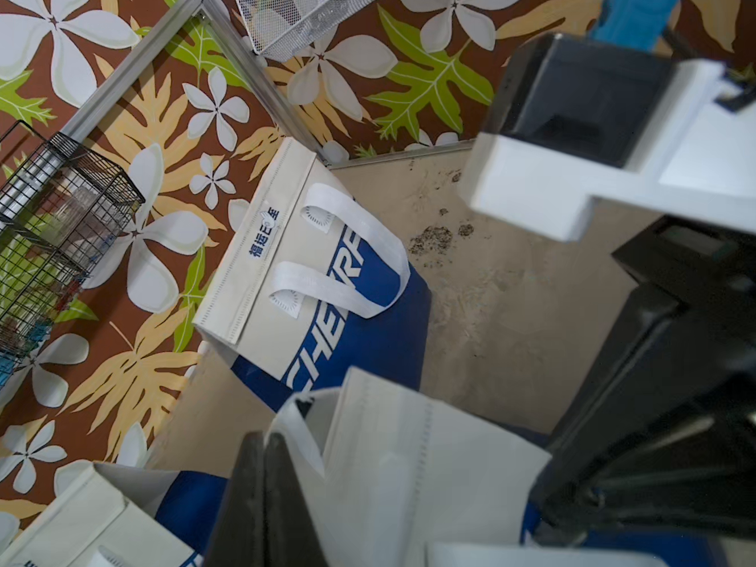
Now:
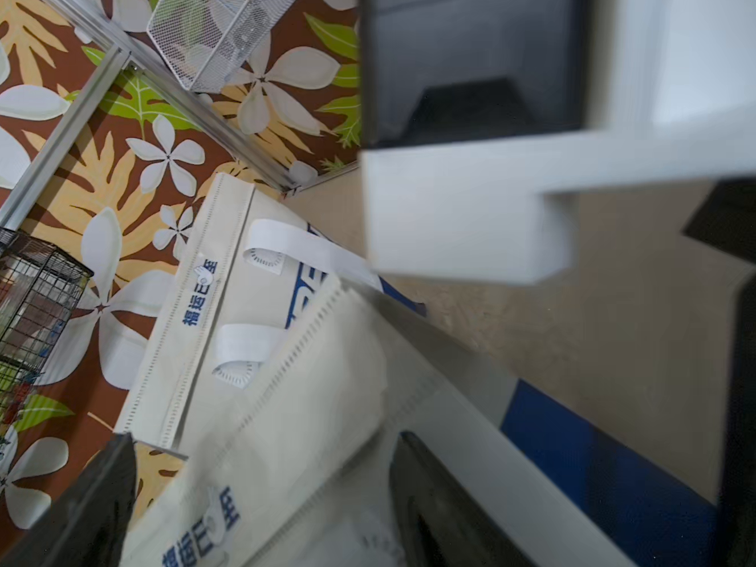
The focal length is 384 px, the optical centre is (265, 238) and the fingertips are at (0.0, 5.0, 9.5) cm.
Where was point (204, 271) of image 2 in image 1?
[268, 216]
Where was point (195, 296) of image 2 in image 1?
[260, 234]
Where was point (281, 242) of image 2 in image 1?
[334, 205]
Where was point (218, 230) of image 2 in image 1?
[282, 184]
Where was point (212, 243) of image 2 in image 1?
[277, 194]
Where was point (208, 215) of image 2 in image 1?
[276, 170]
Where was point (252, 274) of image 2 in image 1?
[306, 227]
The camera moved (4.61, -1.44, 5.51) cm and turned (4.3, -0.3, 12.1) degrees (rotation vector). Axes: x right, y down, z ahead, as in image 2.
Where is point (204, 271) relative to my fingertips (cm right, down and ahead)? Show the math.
Match in image 1: (268, 216)
Lens distortion: small
Corrected for the turn = (268, 216) rotated by (-4.3, 0.3, -12.1) degrees = (268, 244)
Disparity in x = 268 - 204 = 64 px
Pixels from centre = 268 - 265 = 3 px
Depth = (focal length * move right - pixels from centre * move ahead) / disparity = (384 * 4.61 - 3 * 5.51) / 64 = (1770.24 - 16.53) / 64 = 1753.71 / 64 = 27.4 cm
Right of the camera: about -4.3 cm
Down from the camera: about 2.2 cm
Offset = (right, down, depth) - fingertips = (-4.3, 2.2, 27.4) - (0.0, 5.0, 9.5) = (-4.3, -2.8, 17.9) cm
Between the fingers? no
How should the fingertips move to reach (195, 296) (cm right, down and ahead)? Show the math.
Match in image 1: (260, 234)
Lens distortion: small
Corrected for the turn = (260, 234) rotated by (-4.3, 0.3, -12.1) degrees = (264, 264)
Disparity in x = 264 - 195 = 69 px
Pixels from centre = 264 - 265 = -1 px
Depth = (focal length * move right - pixels from centre * move ahead) / disparity = (384 * 4.61 - (-1) * 5.51) / 69 = (1770.24 - (-5.51)) / 69 = 1775.75 / 69 = 25.7 cm
Right of the camera: about -4.7 cm
Down from the camera: about 3.6 cm
Offset = (right, down, depth) - fingertips = (-4.7, 3.6, 25.7) - (0.0, 5.0, 9.5) = (-4.7, -1.4, 16.2) cm
Between the fingers? no
